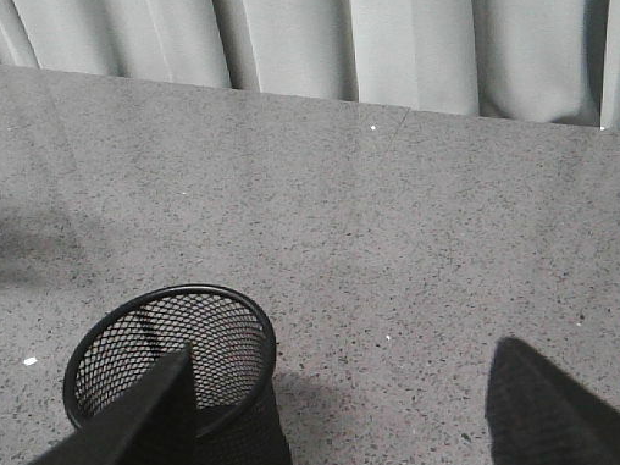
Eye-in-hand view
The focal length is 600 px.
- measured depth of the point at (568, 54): 55 centimeters
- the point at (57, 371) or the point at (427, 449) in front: the point at (427, 449)
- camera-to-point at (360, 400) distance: 35 centimeters
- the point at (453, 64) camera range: 58 centimeters
